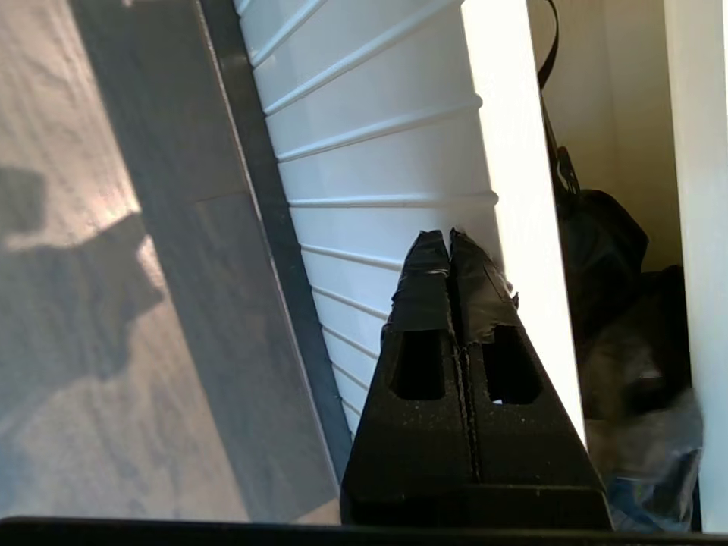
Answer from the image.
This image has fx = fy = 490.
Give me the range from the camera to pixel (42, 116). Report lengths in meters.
About 0.418 m from the camera.

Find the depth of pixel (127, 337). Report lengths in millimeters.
Pixel (127, 337) sits about 465 mm away.

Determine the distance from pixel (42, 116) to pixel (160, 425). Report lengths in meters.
Somewhere around 0.291 m.

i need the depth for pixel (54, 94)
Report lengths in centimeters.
Roughly 41.9 cm.

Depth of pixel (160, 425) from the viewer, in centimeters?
It's 48.5 cm away.

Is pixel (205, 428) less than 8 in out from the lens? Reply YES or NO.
NO

